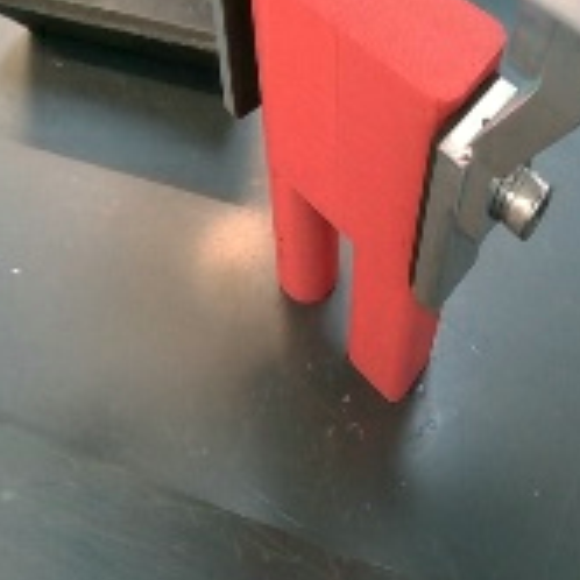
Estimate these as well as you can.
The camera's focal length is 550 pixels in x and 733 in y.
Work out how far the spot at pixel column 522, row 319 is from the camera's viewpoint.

about 19.5 centimeters

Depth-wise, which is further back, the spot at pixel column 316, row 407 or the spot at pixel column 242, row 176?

the spot at pixel column 242, row 176

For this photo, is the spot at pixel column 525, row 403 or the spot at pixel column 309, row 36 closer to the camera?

the spot at pixel column 309, row 36

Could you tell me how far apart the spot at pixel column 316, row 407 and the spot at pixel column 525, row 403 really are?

about 7.1 centimeters

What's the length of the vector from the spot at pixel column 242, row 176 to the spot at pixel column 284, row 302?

about 5.1 centimeters

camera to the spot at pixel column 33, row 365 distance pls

about 19.8 centimeters

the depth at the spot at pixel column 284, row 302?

about 20.3 centimeters

